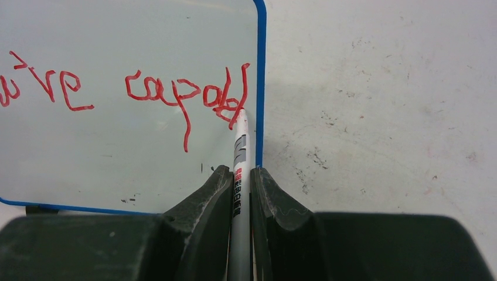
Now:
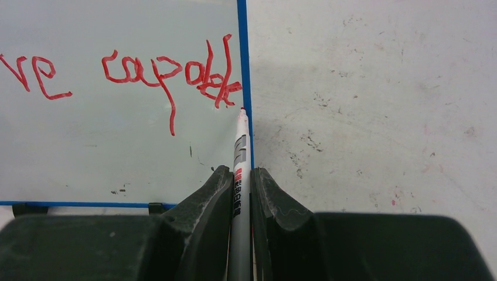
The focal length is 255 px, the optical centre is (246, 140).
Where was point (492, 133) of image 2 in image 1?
[493, 160]
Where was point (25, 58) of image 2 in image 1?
[54, 72]
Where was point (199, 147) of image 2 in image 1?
[211, 163]
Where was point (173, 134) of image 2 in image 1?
[186, 151]
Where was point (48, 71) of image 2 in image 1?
[74, 85]
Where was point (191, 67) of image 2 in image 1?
[209, 90]
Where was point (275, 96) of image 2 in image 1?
[283, 113]
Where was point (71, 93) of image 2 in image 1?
[93, 106]
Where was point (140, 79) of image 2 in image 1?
[159, 98]
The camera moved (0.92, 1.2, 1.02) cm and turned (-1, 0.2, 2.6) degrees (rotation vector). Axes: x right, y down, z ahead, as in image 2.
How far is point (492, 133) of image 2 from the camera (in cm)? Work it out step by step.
Same point in image 1: (493, 160)
Lens distortion: small
Corrected for the turn = (493, 160) rotated by (1, -0.2, -2.6) degrees = (492, 144)
Parallax in y = 144 - 133 = 11 px
Pixels from centre = 144 - 140 = 4 px
Depth = (focal length * move down - pixels from centre * move ahead) / parallax = (255 * 1.2 - 4 * 1.02) / 11 = (306 - 4.08) / 11 = 301.92 / 11 = 27.4 cm
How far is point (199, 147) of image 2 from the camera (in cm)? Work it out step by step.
Same point in image 1: (211, 163)
Lens distortion: small
Corrected for the turn = (211, 163) rotated by (1, -0.2, -2.6) degrees = (211, 160)
Parallax in y = 160 - 147 = 13 px
Pixels from centre = 160 - 140 = 20 px
Depth = (focal length * move down - pixels from centre * move ahead) / parallax = (255 * 1.2 - 20 * 1.02) / 13 = (306 - 20.4) / 13 = 285.6 / 13 = 22.0 cm
